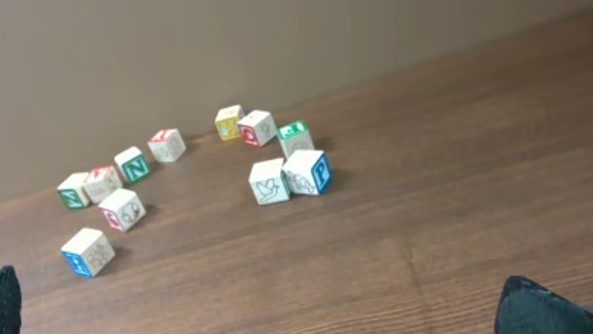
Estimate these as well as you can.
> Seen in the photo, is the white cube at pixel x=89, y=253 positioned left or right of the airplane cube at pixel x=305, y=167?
Left
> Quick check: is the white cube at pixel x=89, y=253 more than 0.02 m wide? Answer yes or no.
Yes
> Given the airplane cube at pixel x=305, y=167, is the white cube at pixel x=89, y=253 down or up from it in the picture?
Down
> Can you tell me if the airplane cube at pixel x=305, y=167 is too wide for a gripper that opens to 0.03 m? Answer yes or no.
Yes
